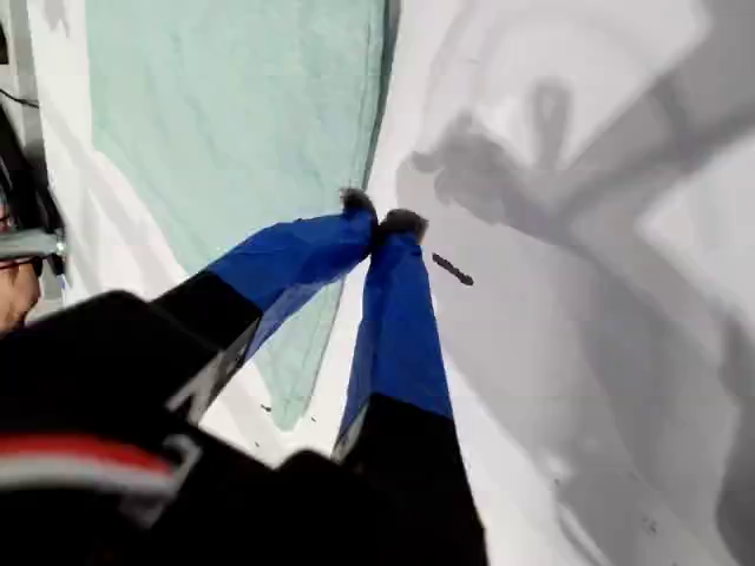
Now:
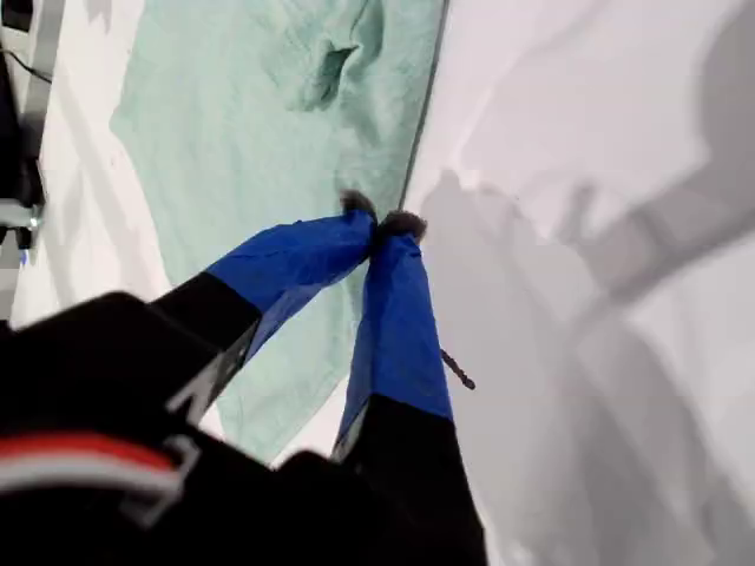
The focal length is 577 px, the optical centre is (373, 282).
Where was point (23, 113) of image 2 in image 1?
[25, 146]
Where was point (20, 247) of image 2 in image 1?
[56, 274]
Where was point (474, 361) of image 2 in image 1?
[466, 255]
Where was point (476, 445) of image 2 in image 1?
[488, 345]
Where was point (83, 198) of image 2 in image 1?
[92, 211]
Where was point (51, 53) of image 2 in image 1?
[31, 79]
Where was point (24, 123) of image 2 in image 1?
[28, 154]
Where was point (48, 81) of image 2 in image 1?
[37, 107]
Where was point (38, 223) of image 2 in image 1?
[64, 247]
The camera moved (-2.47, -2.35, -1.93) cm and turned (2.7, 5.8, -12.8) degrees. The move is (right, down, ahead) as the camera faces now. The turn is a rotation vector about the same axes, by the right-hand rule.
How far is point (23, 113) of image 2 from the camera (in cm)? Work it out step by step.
Same point in image 1: (25, 146)
Lens distortion: small
With the camera's turn undone = (25, 146) rotated by (-2.7, -5.8, 12.8) degrees = (-15, 82)
Shift in x = -15 - 23 = -38 px
Pixels from centre = -15 - 373 = -388 px
Depth = (focal length · move right - pixels from centre · move ahead) / shift = (577 · (-2.47) - (-388) · (-1.93)) / (-38) = (-1425.19 - 748.84) / (-38) = -2174.03 / (-38) = 57.2 cm
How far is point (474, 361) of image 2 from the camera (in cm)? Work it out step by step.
Same point in image 1: (466, 255)
Lens distortion: small
With the camera's turn undone = (466, 255) rotated by (-2.7, -5.8, 12.8) degrees = (408, 297)
Shift in x = 408 - 474 = -66 px
Pixels from centre = 408 - 373 = 35 px
Depth = (focal length · move right - pixels from centre · move ahead) / shift = (577 · (-2.47) - 35 · (-1.93)) / (-66) = (-1425.19 - (-67.55)) / (-66) = -1357.64 / (-66) = 20.6 cm
